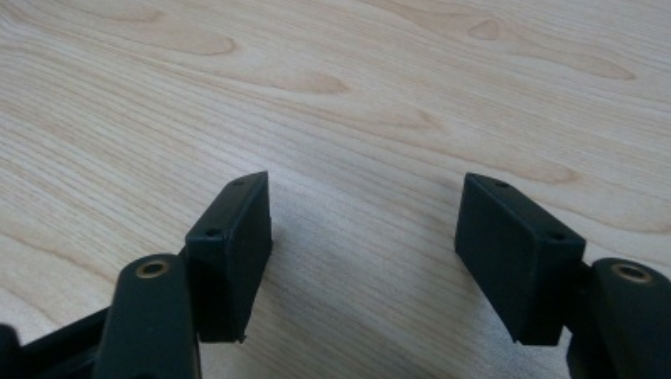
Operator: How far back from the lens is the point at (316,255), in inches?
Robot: approximately 4.2 in
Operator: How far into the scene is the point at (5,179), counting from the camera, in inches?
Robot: approximately 4.7 in
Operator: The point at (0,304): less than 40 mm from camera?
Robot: no
